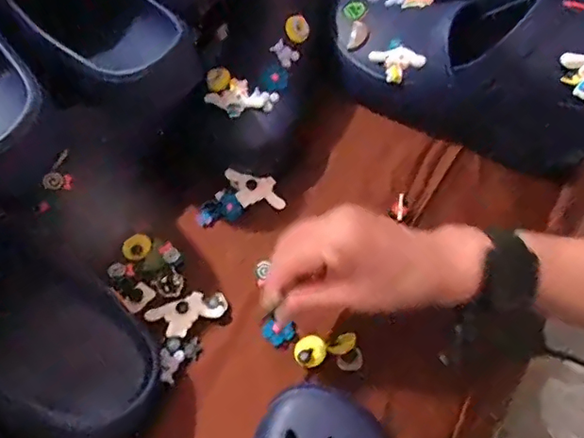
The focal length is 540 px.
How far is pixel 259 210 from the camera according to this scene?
1.610 feet

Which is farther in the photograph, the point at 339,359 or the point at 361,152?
the point at 361,152

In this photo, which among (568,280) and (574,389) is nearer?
(568,280)

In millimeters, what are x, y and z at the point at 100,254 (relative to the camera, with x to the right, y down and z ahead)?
(-170, 31, 487)

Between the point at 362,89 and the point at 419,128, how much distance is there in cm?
6.9

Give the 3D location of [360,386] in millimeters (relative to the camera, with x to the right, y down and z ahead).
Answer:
(52, 125, 402)

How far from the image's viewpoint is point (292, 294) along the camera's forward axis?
353mm

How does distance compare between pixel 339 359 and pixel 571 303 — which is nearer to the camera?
pixel 571 303

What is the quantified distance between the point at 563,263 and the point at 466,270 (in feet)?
0.211

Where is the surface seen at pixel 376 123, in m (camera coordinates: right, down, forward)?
(0.084, -0.094, 0.523)

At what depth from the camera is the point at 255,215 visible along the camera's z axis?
1.606ft

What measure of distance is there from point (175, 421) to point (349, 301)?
0.168 m

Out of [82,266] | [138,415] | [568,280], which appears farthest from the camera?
[82,266]

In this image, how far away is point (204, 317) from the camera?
434mm

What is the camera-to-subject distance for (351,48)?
20.60 inches

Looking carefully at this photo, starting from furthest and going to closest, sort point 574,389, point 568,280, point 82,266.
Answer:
point 574,389 > point 82,266 > point 568,280

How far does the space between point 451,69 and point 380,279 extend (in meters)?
0.222

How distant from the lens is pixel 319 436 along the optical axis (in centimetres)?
33.9

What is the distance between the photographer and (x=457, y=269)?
0.335m

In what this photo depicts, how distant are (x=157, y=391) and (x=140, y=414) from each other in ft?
0.065

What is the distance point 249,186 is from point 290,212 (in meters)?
0.045

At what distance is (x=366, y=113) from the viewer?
1.737 ft

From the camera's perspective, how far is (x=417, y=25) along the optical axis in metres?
0.487
